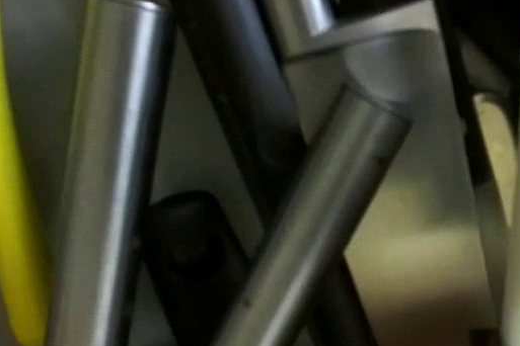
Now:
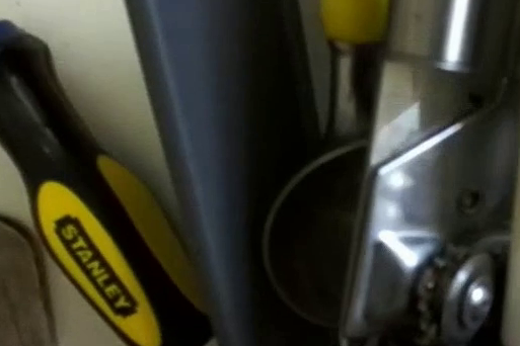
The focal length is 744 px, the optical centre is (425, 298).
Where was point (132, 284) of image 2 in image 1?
out of view
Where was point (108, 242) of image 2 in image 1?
out of view
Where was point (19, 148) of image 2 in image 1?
out of view
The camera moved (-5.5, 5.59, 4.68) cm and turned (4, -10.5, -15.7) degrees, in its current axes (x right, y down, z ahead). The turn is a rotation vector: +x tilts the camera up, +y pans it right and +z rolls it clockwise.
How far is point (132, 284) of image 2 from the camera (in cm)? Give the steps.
Same point in image 1: out of view, so can't triangulate
Depth ≈ 19.5 cm
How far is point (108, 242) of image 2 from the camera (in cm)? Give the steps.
Same point in image 1: out of view, so can't triangulate
Depth ≈ 19.0 cm
